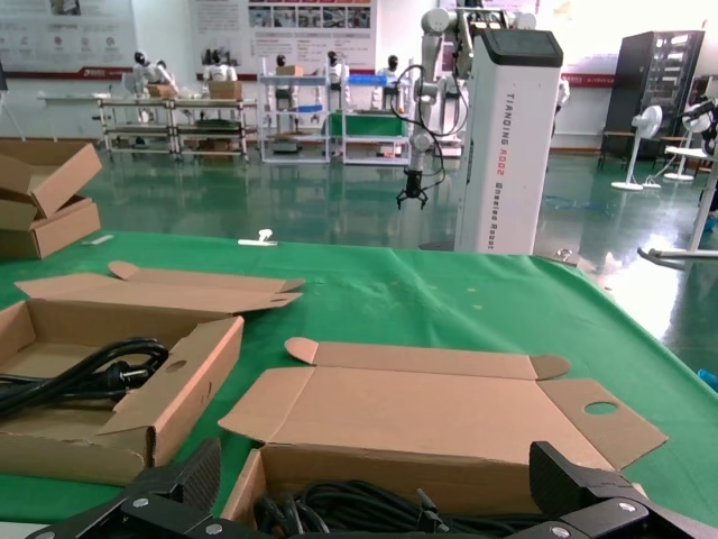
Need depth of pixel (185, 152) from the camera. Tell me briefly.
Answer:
The distance between the lens and pixel (185, 152) is 555.0 centimeters.
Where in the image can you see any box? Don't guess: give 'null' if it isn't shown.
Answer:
(438, 410)
